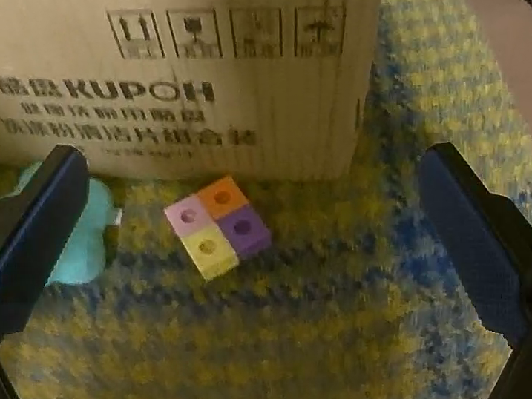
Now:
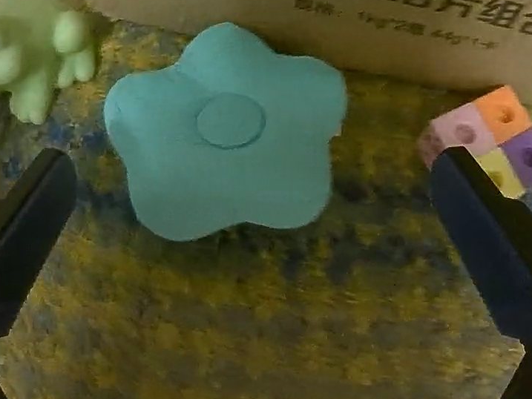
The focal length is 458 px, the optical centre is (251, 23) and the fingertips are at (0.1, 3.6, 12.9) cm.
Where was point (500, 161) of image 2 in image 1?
[214, 233]
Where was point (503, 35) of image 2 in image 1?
[192, 147]
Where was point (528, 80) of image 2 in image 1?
[248, 167]
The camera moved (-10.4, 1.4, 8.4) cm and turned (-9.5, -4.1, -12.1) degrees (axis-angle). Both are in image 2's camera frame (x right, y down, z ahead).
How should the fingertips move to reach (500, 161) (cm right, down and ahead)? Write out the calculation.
Match in image 1: (214, 233)
Lens distortion: too large to triangulate
Depth by eye ≈ 13.4 cm
Right of the camera ≈ 8.5 cm
Down from the camera ≈ 4.7 cm
Offset = (right, down, depth) − fingertips = (8.5, 4.7, 13.4) − (0.1, 3.6, 12.9) = (8.4, 1.1, 0.5) cm
Would closing now pinch that exact spot? no
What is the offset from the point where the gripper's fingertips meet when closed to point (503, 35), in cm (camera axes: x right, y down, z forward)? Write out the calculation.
Match in image 1: (192, 147)
Lens distortion: too large to triangulate
Depth by eye ≈ 13.6 cm
Right of the camera ≈ 8.4 cm
Down from the camera ≈ 0.4 cm
Offset = (right, down, depth) − fingertips = (8.4, 0.4, 13.6) − (0.1, 3.6, 12.9) = (8.3, -3.2, 0.7) cm
Would closing now pinch that exact spot? no
